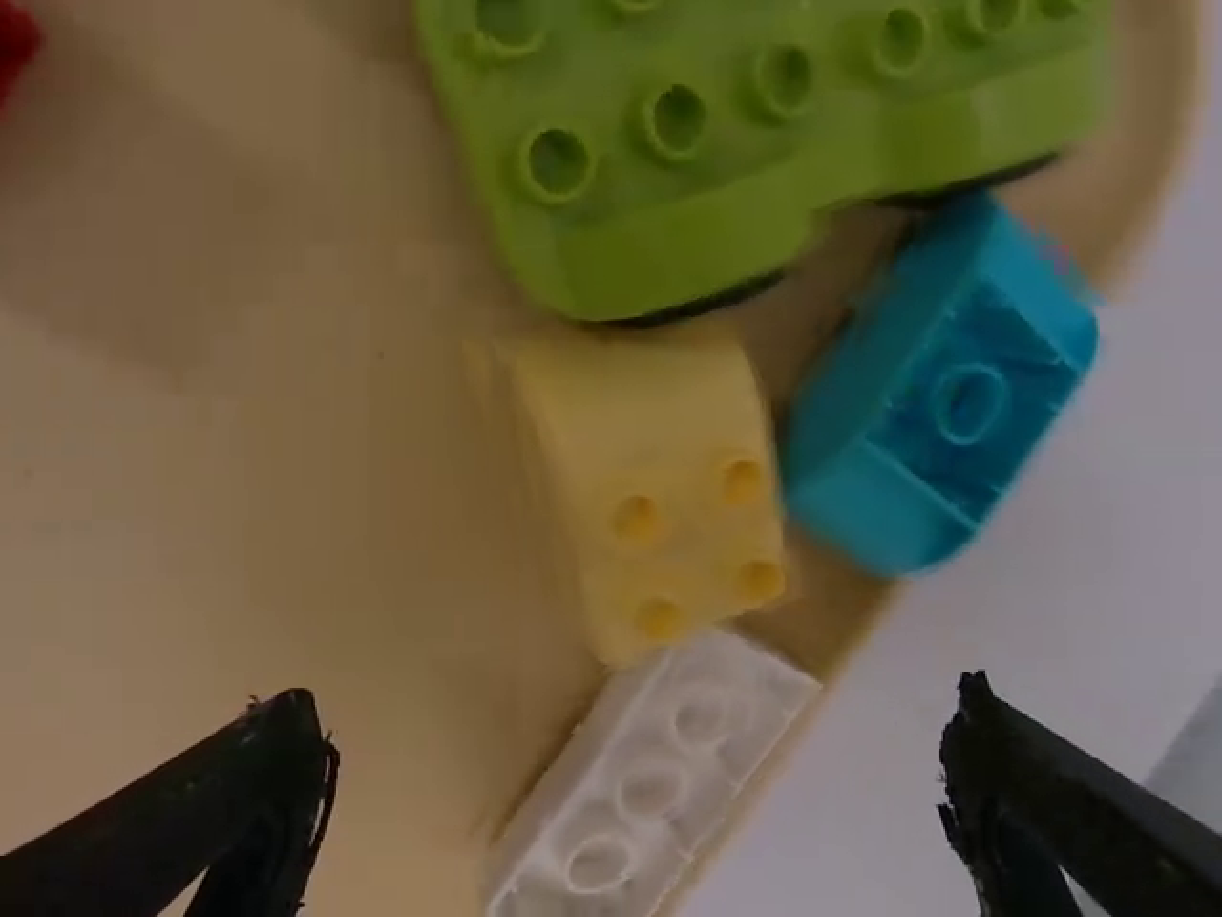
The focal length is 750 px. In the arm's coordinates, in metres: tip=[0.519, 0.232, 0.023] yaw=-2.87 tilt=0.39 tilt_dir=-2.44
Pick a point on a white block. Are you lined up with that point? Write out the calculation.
White block: at (657, 776)
Spot straight below the gripper: (586, 660)
Error right in the image ≈ 0.014 m
Error up in the image ≈ -0.030 m
Image right, in the arm's axes = (cos(yaw), sin(yaw)) = (cos(-2.87), sin(-2.87)) = (-0.963, -0.268)
Image up, in the arm's axes = (-sin(yaw), cos(yaw)) = (0.268, -0.963)
Move = error right * image right + error up * image up = 0.014 * (-0.963, -0.268) + (-0.030) * (0.268, -0.963) = (-0.022, 0.025) m
Goal = tip + move = (0.519, 0.232) + (-0.022, 0.025) = (0.497, 0.257) m
Distance to move = sqrt((-0.022)^2 + 0.025^2) = 0.033 m
Lined up (within 0.02 m)? 0.033 >= 0.02, so no
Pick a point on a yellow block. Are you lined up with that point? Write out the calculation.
Yellow block: at (671, 505)
Spot straight below the gripper: (586, 660)
Error right in the image ≈ 0.012 m
Error up in the image ≈ 0.025 m
Image right, in the arm's axes = (cos(yaw), sin(yaw)) = (cos(-2.87), sin(-2.87)) = (-0.963, -0.268)
Image up, in the arm's axes = (-sin(yaw), cos(yaw)) = (0.268, -0.963)
Move = error right * image right + error up * image up = 0.012 * (-0.963, -0.268) + 0.025 * (0.268, -0.963) = (-0.005, -0.027) m
Goal = tip + move = (0.519, 0.232) + (-0.005, -0.027) = (0.514, 0.205) m
Distance to move = sqrt((-0.005)^2 + (-0.027)^2) = 0.027 m
Lined up (within 0.02 m)? 0.027 >= 0.02, so no
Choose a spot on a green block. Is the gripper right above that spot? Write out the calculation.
Green block: at (650, 153)
Spot straight below the gripper: (586, 660)
Error right in the image ≈ 0.008 m
Error up in the image ≈ 0.070 m
Image right, in the arm's axes = (cos(yaw), sin(yaw)) = (cos(-2.87), sin(-2.87)) = (-0.963, -0.268)
Image up, in the arm's axes = (-sin(yaw), cos(yaw)) = (0.268, -0.963)
Move = error right * image right + error up * image up = 0.008 * (-0.963, -0.268) + 0.070 * (0.268, -0.963) = (0.011, -0.070) m
Goal = tip + move = (0.519, 0.232) + (0.011, -0.070) = (0.530, 0.162) m
Distance to move = sqrt(0.011^2 + (-0.070)^2) = 0.071 m
Lined up (within 0.02 m)? 0.071 >= 0.02, so no
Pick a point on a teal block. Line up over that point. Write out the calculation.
Teal block: at (944, 383)
Spot straight below the gripper: (586, 660)
Error right in the image ≈ 0.057 m
Error up in the image ≈ 0.039 m
Image right, in the arm's axes = (cos(yaw), sin(yaw)) = (cos(-2.87), sin(-2.87)) = (-0.963, -0.268)
Image up, in the arm's axes = (-sin(yaw), cos(yaw)) = (0.268, -0.963)
Move = error right * image right + error up * image up = 0.057 * (-0.963, -0.268) + 0.039 * (0.268, -0.963) = (-0.044, -0.053) m
Goal = tip + move = (0.519, 0.232) + (-0.044, -0.053) = (0.475, 0.179) m
Distance to move = sqrt((-0.044)^2 + (-0.053)^2) = 0.069 m
Already lined up (within 0.02 m)? 0.069 >= 0.02, so no
